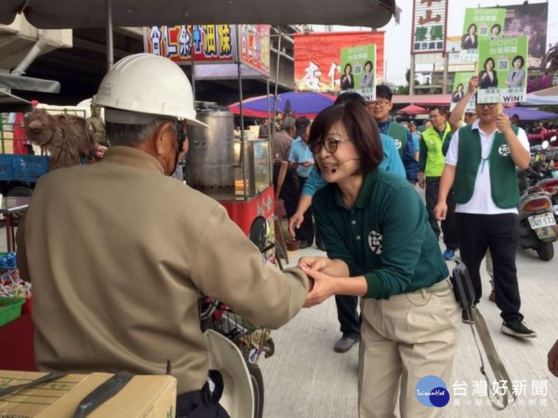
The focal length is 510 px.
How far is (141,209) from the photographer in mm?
1409

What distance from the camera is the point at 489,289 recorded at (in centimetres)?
571

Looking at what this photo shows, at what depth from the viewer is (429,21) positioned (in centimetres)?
3853

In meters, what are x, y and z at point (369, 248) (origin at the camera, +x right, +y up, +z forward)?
(0.40, -0.17, 2.22)

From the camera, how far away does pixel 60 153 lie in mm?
4949

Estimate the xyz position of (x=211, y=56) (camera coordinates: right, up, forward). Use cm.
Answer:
(-106, 239, 794)

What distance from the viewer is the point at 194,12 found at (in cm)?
344

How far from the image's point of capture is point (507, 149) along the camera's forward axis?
13.7 feet

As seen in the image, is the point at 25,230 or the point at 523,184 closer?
the point at 25,230

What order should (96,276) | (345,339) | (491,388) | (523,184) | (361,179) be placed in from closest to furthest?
(96,276) → (361,179) → (491,388) → (345,339) → (523,184)

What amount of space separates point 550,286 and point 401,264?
468 centimetres

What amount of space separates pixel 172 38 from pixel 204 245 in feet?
24.9

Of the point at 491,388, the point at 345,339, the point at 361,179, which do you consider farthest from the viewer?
the point at 345,339

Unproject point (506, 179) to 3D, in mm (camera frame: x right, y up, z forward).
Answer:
(1893, 249, 4203)

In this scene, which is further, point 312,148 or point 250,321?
point 312,148

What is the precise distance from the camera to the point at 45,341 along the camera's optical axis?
59.4 inches

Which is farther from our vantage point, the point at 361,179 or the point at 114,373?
the point at 361,179

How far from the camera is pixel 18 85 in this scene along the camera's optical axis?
3.31m

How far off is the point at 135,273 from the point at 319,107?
14813mm

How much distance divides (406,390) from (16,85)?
2.98 m

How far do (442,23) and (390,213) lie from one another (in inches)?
1618

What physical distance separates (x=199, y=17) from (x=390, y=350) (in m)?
2.51

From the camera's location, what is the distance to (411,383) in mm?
2229
